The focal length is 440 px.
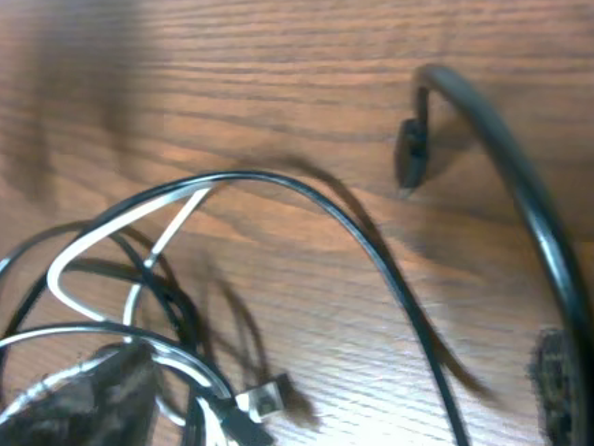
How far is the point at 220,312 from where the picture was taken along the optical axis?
0.684 ft

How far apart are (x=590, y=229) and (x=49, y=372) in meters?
0.277

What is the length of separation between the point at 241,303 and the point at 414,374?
8.3cm

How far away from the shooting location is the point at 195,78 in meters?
0.243

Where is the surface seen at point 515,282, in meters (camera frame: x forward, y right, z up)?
(0.150, 0.077, -0.021)

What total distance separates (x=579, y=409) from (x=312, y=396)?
11.6cm

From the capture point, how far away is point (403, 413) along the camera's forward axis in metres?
0.161

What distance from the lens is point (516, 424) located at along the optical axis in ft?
0.466

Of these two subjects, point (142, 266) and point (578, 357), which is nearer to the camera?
point (578, 357)

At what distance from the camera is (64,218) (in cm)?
27.6

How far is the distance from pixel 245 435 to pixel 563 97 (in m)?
0.175

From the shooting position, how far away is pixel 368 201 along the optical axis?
182 mm

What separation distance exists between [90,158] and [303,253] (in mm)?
158

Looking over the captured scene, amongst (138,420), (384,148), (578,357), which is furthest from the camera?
(384,148)

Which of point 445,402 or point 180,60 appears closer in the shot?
point 445,402

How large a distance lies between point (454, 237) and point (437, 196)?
17 millimetres

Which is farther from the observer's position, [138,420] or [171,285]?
[171,285]

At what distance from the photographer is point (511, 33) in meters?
0.166

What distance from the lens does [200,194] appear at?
0.743ft

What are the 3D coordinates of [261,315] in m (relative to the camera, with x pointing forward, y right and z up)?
(0.198, -0.015, -0.041)

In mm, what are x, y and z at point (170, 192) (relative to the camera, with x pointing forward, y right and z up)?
(232, -64, 16)

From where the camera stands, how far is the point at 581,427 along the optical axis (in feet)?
0.264

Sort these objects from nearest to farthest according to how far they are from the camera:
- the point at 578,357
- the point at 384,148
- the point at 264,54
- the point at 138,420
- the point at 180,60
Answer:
the point at 578,357 → the point at 138,420 → the point at 384,148 → the point at 264,54 → the point at 180,60
